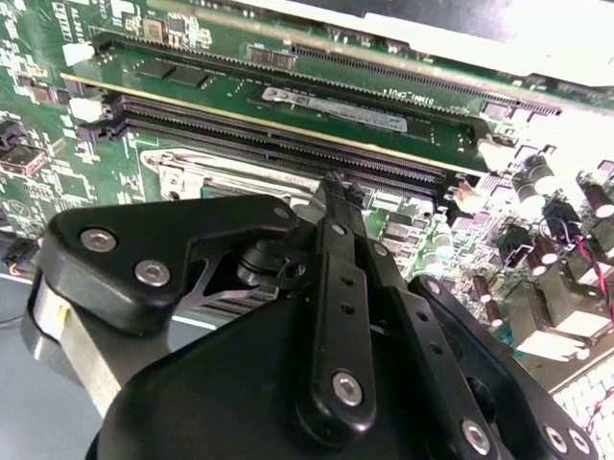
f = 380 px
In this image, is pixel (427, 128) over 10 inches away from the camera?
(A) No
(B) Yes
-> (A)
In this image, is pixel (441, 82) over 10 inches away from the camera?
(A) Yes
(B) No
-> (B)
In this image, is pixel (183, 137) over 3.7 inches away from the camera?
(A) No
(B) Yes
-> (B)
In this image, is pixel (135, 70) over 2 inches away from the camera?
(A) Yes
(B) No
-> (A)
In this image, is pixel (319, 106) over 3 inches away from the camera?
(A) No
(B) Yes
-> (B)
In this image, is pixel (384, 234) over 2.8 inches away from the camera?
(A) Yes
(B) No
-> (A)
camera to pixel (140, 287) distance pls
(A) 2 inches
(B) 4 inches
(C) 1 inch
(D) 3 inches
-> (D)
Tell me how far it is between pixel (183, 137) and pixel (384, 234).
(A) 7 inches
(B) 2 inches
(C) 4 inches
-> (C)
